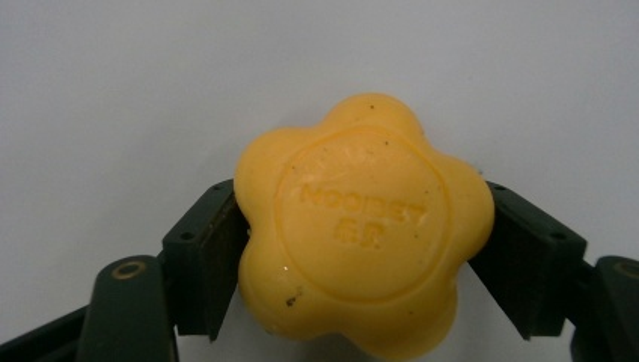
Ignore everything else; how wide is the yellow flower-shaped soap?
A. 5.2 cm
B. 1.9 cm
C. 8.6 cm
D. 3.2 cm
Answer: A. 5.2 cm
